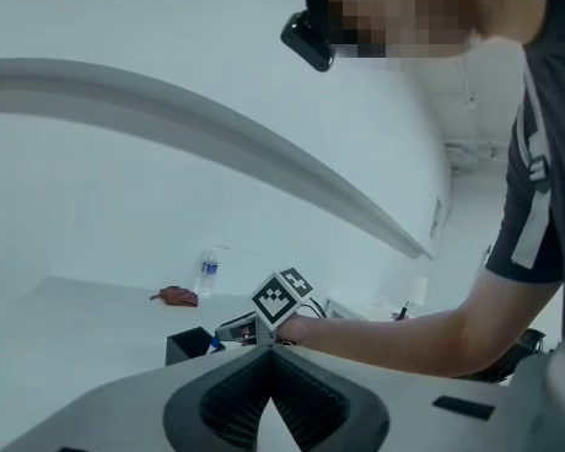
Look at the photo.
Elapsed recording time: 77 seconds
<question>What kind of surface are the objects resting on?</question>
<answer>They are resting on a plain white tabletop.</answer>
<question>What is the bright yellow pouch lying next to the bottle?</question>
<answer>The pouch-like item next to the bottle is reddish-brown, not bright yellow.</answer>
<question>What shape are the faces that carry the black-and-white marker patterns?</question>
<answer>Square</answer>
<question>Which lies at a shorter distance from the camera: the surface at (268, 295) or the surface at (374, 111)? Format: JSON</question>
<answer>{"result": "surface at (268, 295)"}</answer>
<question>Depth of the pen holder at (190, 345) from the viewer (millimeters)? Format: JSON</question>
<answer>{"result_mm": 315}</answer>
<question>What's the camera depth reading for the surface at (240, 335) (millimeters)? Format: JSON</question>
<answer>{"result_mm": 279}</answer>
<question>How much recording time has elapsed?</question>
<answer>77 seconds</answer>
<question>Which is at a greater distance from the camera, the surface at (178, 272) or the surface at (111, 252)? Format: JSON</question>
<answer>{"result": "surface at (178, 272)"}</answer>
